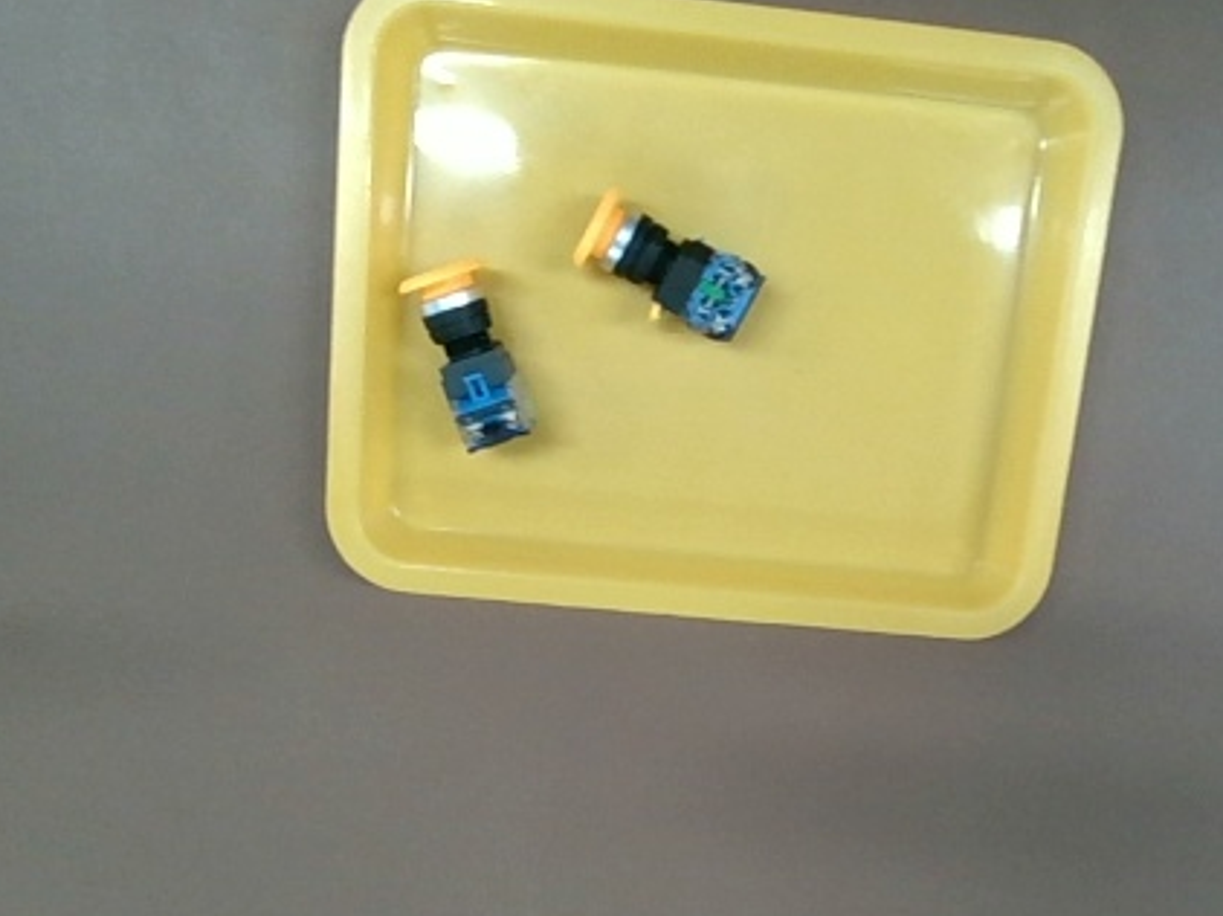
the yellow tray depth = 21.1 inches.
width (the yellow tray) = 13.2 inches.
